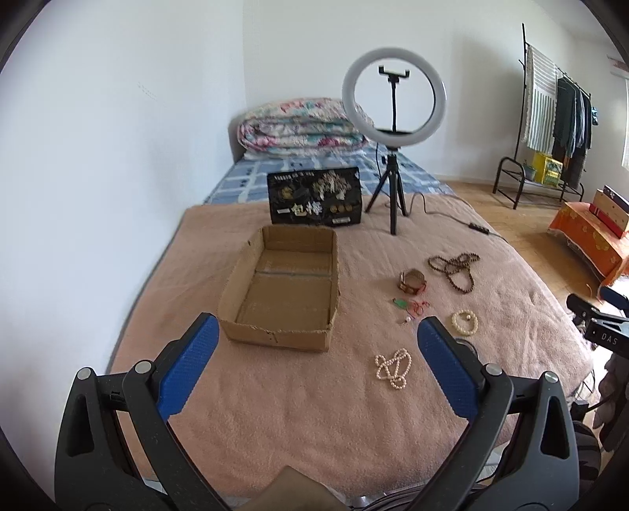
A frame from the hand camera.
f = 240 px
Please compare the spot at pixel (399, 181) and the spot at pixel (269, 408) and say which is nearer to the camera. The spot at pixel (269, 408).
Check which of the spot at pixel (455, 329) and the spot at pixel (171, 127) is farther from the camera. The spot at pixel (171, 127).
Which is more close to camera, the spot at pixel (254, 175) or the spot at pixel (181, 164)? The spot at pixel (181, 164).
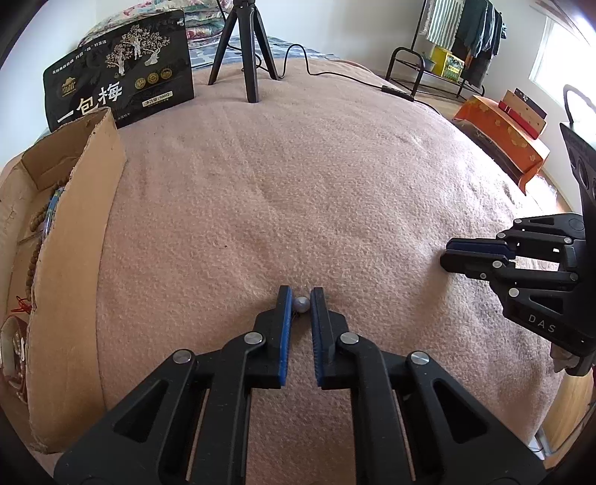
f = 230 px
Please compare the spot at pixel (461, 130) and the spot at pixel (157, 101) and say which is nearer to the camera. The spot at pixel (157, 101).
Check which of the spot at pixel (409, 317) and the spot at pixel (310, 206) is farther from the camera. The spot at pixel (310, 206).
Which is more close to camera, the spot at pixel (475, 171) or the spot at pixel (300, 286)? The spot at pixel (300, 286).
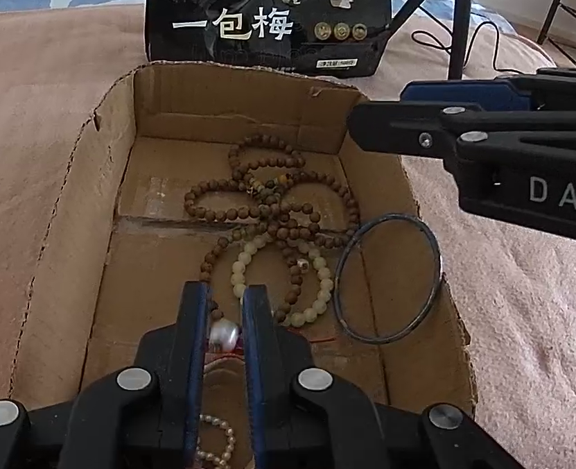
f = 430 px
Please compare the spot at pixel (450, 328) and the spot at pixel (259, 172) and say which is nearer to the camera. The spot at pixel (450, 328).
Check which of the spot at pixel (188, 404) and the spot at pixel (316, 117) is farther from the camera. The spot at pixel (316, 117).
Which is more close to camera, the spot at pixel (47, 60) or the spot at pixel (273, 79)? The spot at pixel (273, 79).
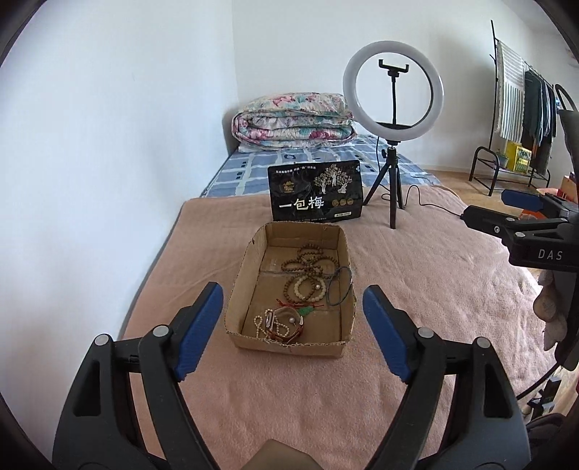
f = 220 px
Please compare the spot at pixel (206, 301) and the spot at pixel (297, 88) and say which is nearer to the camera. The spot at pixel (206, 301).
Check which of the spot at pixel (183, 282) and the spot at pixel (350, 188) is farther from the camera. The spot at pixel (350, 188).
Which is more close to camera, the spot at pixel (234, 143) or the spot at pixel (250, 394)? The spot at pixel (250, 394).
